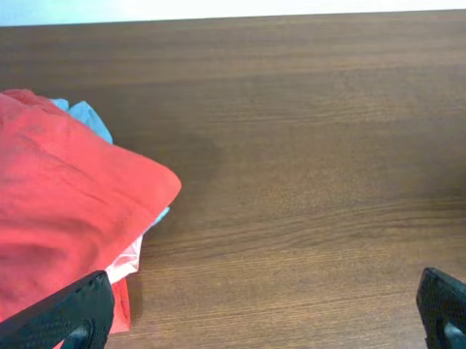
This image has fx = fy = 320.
Input: Does the garment located at (x=37, y=164) lie left or right of the jaws?
Output: left
